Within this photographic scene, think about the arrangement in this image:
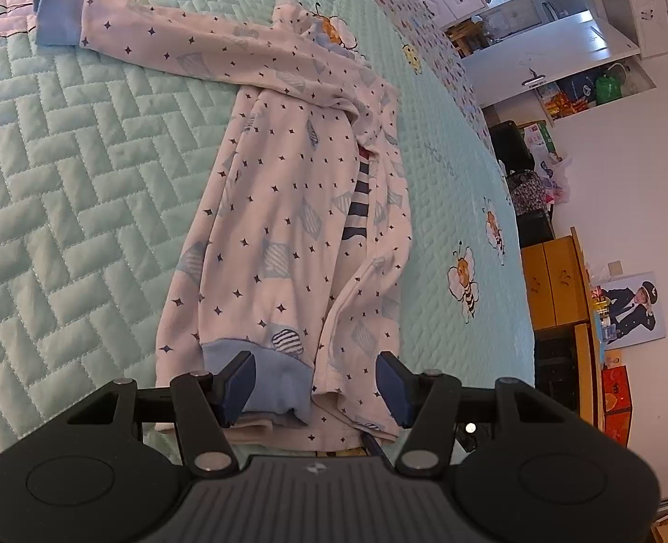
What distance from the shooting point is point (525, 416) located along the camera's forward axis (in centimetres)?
7.6

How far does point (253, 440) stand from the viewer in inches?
6.93

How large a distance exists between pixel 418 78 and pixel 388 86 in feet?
1.009

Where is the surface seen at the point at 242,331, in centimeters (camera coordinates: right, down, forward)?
(-5.0, 3.3, 18.7)

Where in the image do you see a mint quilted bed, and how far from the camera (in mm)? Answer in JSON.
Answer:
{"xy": [62, 190], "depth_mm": 132}

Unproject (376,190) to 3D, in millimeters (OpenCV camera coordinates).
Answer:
(43, -81, 348)

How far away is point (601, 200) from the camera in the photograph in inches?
69.83

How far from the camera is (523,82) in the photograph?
2.207 m

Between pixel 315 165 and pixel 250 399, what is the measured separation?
0.199 metres

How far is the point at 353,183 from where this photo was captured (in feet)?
1.035

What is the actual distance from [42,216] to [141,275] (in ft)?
0.202

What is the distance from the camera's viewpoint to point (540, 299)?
1419 millimetres

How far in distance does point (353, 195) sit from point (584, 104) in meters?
2.926

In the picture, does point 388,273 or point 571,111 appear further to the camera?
point 571,111

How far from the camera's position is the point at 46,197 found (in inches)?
4.92

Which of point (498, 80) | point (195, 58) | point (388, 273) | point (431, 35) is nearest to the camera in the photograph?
point (195, 58)

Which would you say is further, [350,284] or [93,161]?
[350,284]

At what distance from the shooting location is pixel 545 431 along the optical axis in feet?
0.207

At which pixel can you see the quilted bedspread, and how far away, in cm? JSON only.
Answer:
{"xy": [62, 152], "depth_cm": 13.4}
